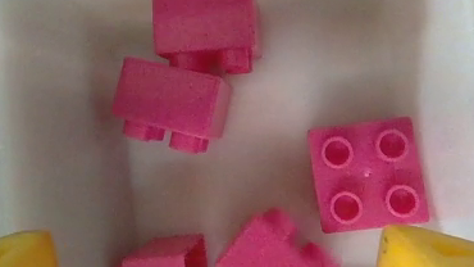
I need the pink tint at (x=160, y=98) at the pink lego at (x=368, y=179). Do I move it left or right in the picture? Answer in JSON.
Answer:
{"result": "right"}
In image coordinates, must the pink lego at (x=368, y=179) move up or down to reach the pink tint? Answer in JSON.
Answer:
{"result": "up"}
Looking at this image, is the pink lego at (x=368, y=179) narrow enough for a gripper whose fingers open to 5.2 centimetres? Answer in JSON.
Answer:
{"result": true}
